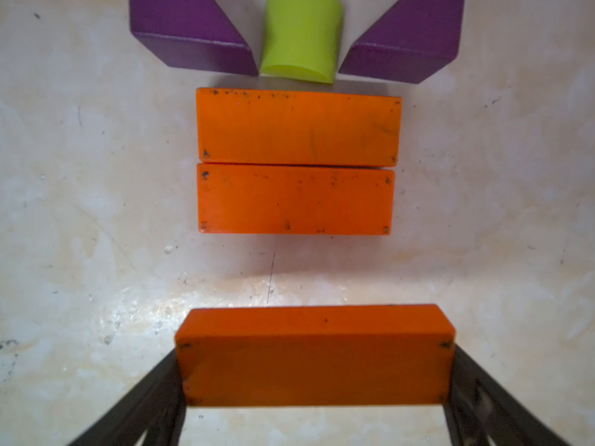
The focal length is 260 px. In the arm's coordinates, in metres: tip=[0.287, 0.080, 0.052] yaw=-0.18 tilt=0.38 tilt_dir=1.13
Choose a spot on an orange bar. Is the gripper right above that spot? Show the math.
Orange bar: pixel (315, 357)
Going straight down, the gripper lands at: (305, 361)
Error right in the picture ~ 0.001 m
Error up in the picture ~ 0.009 m
Picture right, in the arm's axes = (cos(yaw), sin(yaw)) = (cos(-0.18), sin(-0.18)) = (0.984, -0.179)
Picture up, in the arm's axes = (-sin(yaw), cos(yaw)) = (0.179, 0.984)
Move = error right * picture right + error up * picture up = 0.001 * (0.984, -0.179) + 0.009 * (0.179, 0.984) = (0.003, 0.009) m
New position = tip + move = (0.287, 0.080) + (0.003, 0.009) = (0.290, 0.089) m
Distance to move = sqrt(0.003**2 + 0.009**2) = 0.009 m
Lined up (within 0.02 m)? 0.009 < 0.02, so yes
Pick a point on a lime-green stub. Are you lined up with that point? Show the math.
Lime-green stub: pixel (300, 35)
Going straight down, the gripper lands at: (305, 361)
Error right in the picture ~ -0.001 m
Error up in the picture ~ 0.121 m
Picture right, in the arm's axes = (cos(yaw), sin(yaw)) = (cos(-0.18), sin(-0.18)) = (0.984, -0.179)
Picture up, in the arm's axes = (-sin(yaw), cos(yaw)) = (0.179, 0.984)
Move = error right * picture right + error up * picture up = -0.001 * (0.984, -0.179) + 0.121 * (0.179, 0.984) = (0.021, 0.119) m
New position = tip + move = (0.287, 0.080) + (0.021, 0.119) = (0.308, 0.199) m
Distance to move = sqrt(0.021**2 + 0.119**2) = 0.121 m
Lined up (within 0.02 m)? 0.121 >= 0.02, so no
